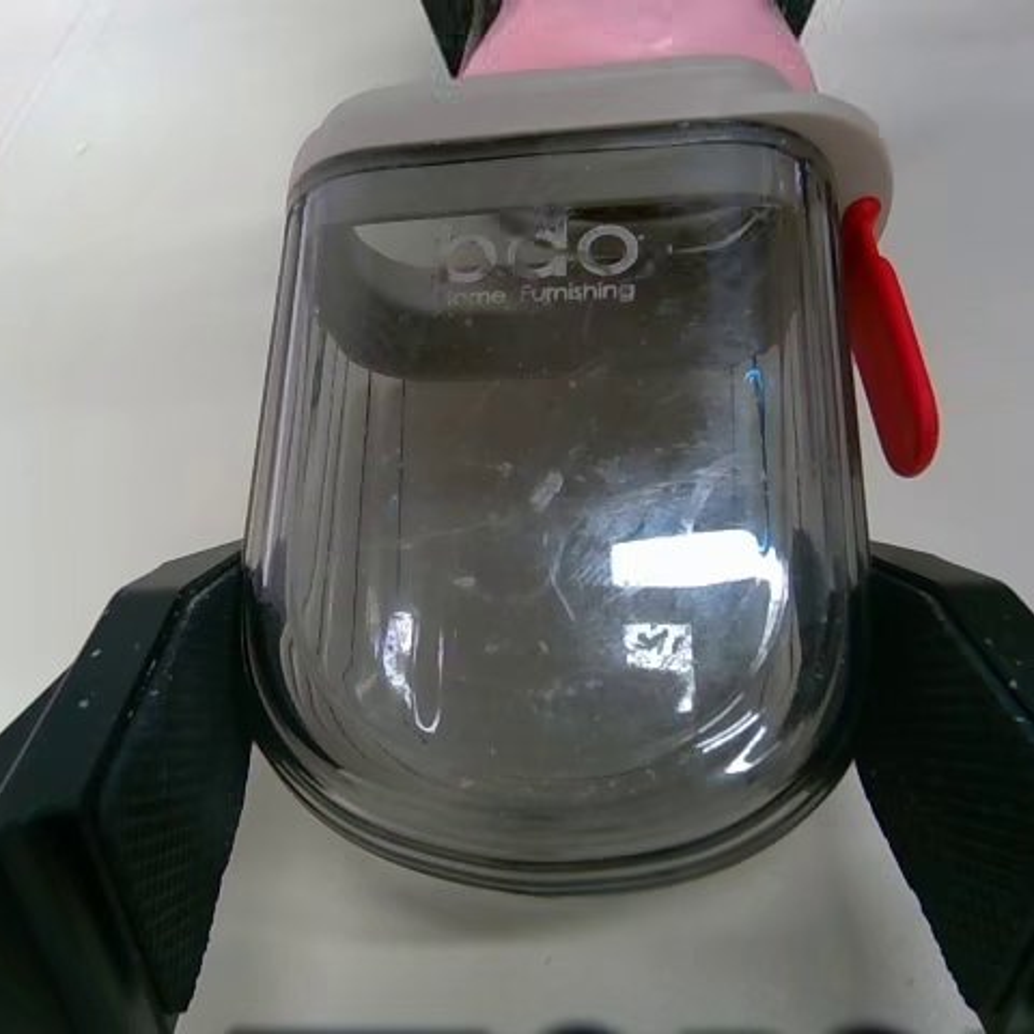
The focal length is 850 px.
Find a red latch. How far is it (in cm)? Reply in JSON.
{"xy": [888, 371], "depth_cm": 9.9}
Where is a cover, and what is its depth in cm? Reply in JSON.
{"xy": [563, 494], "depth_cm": 8.7}
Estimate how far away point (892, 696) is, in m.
0.082
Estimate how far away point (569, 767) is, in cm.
7.9
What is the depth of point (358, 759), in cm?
8.2
